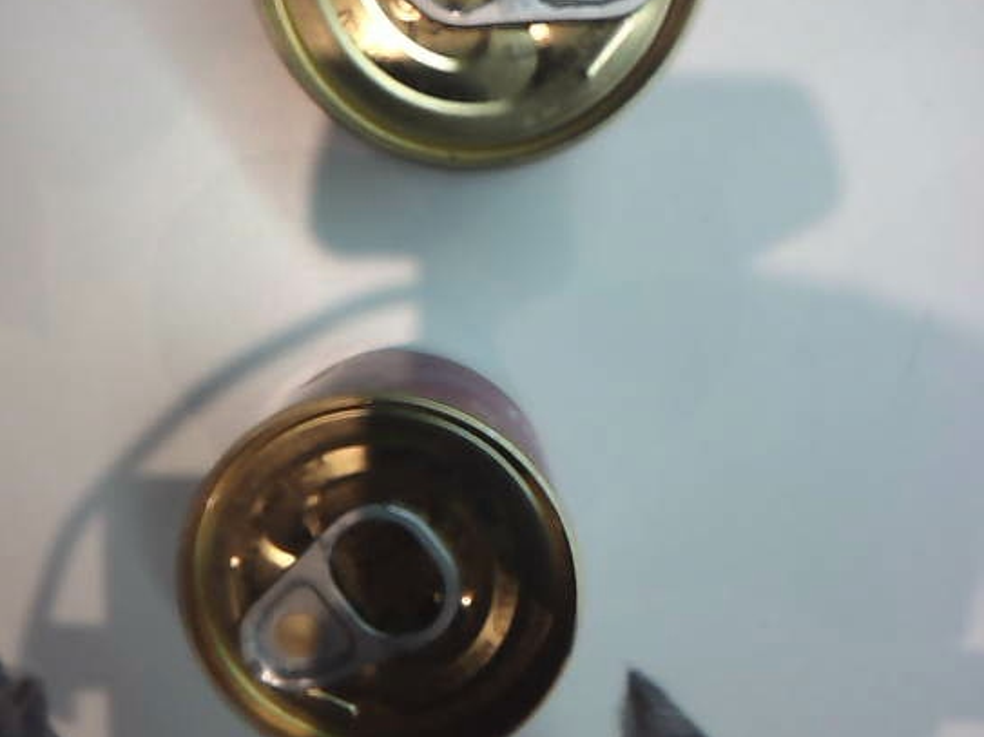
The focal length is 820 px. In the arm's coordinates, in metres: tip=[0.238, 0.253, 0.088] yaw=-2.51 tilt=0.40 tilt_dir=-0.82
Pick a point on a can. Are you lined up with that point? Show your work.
Can: pixel (377, 583)
Where the gripper would land: (355, 623)
Offset right in the image: about 0.003 m
Offset up in the image: about 0.005 m
Image right, in the arm's axes = (cos(yaw), sin(yaw)) = (cos(-2.51), sin(-2.51)) = (-0.807, -0.590)
Image up, in the arm's axes = (-sin(yaw), cos(yaw)) = (0.590, -0.807)
Move = offset right * image right + offset up * image up = 0.003 * (-0.807, -0.590) + 0.005 * (0.590, -0.807) = (0.001, -0.006) m
New position = tip + move = (0.238, 0.253) + (0.001, -0.006) = (0.239, 0.247) m
Length of the move = sqrt(0.001^2 + (-0.006)^2) = 0.006 m
Lined up (within 0.02 m)? 0.006 < 0.02, so yes
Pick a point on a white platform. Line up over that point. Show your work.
White platform: pixel (104, 232)
Where the gripper would land: (355, 623)
Offset right in the image: about -0.049 m
Offset up in the image: about 0.052 m
Image right, in the arm's axes = (cos(yaw), sin(yaw)) = (cos(-2.51), sin(-2.51)) = (-0.807, -0.590)
Image up, in the arm's axes = (-sin(yaw), cos(yaw)) = (0.590, -0.807)
Move = offset right * image right + offset up * image up = -0.049 * (-0.807, -0.590) + 0.052 * (0.590, -0.807) = (0.070, -0.013) m
New position = tip + move = (0.238, 0.253) + (0.070, -0.013) = (0.308, 0.240) m
Length of the move = sqrt(0.070^2 + (-0.013)^2) = 0.071 m
Lined up before moving (within 0.02 m)? 0.071 >= 0.02, so no
